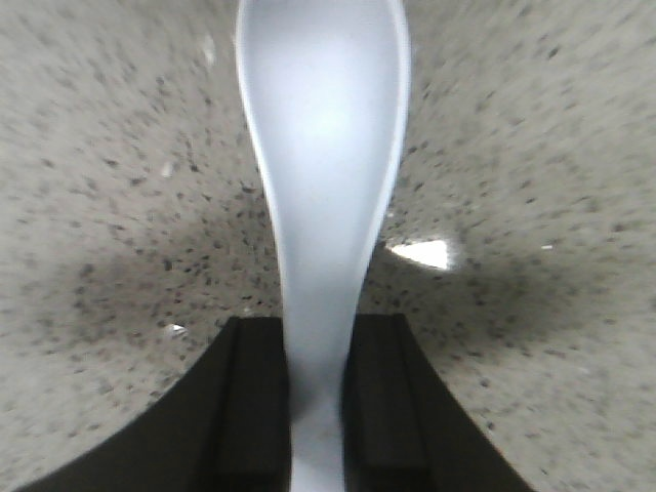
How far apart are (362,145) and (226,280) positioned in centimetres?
5.7

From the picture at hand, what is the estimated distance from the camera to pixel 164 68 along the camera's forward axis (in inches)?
5.33

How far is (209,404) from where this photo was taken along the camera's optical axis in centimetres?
7.7

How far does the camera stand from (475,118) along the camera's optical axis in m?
0.139

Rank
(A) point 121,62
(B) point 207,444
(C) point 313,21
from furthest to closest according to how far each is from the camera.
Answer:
(A) point 121,62
(C) point 313,21
(B) point 207,444

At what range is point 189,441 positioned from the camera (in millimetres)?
68

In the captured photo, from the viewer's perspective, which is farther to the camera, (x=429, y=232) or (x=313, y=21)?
(x=429, y=232)

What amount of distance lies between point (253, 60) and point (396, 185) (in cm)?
5.2

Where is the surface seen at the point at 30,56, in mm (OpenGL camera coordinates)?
(-76, 45, -135)

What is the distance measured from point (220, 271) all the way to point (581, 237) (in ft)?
0.337

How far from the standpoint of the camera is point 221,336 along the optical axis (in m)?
0.101

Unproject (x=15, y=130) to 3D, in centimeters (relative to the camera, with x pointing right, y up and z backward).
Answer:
(-8.2, 2.6, -13.8)

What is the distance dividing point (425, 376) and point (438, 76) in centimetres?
8.2

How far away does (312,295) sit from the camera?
0.362 feet

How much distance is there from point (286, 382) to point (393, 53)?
0.078 meters

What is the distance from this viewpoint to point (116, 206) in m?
0.142

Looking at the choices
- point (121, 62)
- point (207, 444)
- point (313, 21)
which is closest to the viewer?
point (207, 444)

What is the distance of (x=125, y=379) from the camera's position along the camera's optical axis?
0.494ft

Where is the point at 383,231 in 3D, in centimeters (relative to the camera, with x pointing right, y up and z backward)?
(1.9, -0.1, -14.4)

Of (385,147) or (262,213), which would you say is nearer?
(385,147)

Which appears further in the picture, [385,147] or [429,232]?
[429,232]

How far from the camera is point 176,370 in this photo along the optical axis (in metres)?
0.150

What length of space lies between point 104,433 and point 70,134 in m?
0.088
